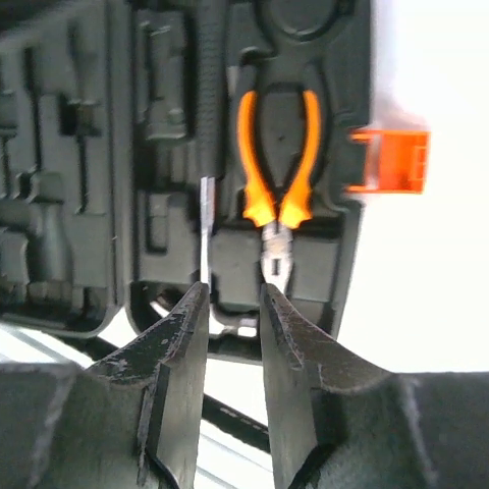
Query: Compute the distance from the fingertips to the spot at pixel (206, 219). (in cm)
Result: The fingertips are 10.7 centimeters from the spot at pixel (206, 219).
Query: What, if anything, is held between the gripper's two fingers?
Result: nothing clearly visible
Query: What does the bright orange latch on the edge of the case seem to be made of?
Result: plastic
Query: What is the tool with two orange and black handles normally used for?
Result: gripping, bending or cutting wire
